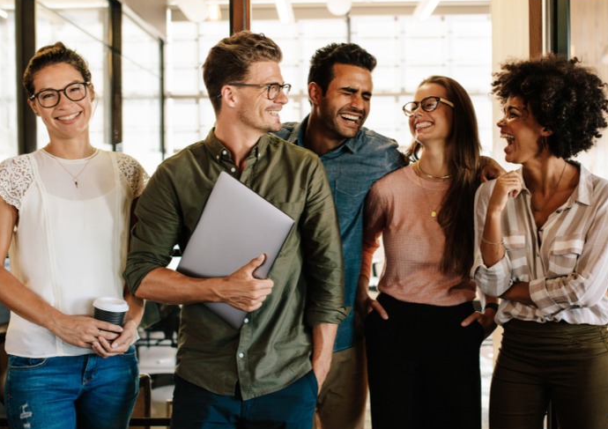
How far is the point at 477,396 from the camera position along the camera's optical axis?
1890 mm

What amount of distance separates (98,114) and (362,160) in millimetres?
3155

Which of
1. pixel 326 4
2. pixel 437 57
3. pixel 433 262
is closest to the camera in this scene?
pixel 433 262

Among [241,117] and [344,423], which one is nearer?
[241,117]

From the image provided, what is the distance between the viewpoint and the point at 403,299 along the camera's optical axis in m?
1.93

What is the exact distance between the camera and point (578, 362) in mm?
1759

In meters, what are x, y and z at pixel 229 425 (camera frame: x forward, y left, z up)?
(1.57, 0.19, -0.54)

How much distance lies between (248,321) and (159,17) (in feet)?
6.35

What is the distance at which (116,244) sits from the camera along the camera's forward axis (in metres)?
1.69

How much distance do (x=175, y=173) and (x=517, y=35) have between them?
84.0 inches

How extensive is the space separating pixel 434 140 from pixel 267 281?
832mm

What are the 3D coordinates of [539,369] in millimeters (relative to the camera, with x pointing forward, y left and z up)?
(1801, -698, -459)

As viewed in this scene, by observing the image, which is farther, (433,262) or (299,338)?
(433,262)

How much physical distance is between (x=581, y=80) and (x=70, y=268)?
5.25 ft

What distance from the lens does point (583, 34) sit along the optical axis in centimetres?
548

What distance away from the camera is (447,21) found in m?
14.0

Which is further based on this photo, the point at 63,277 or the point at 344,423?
the point at 344,423

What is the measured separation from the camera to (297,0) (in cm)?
1064

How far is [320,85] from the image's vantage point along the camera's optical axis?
84.7 inches

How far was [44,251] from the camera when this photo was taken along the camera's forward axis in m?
1.63

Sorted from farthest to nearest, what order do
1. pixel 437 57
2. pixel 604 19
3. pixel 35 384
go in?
pixel 437 57 → pixel 604 19 → pixel 35 384

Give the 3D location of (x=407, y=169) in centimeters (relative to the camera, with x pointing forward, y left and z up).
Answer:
(205, -35, 15)

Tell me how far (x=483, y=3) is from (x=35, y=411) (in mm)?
13472
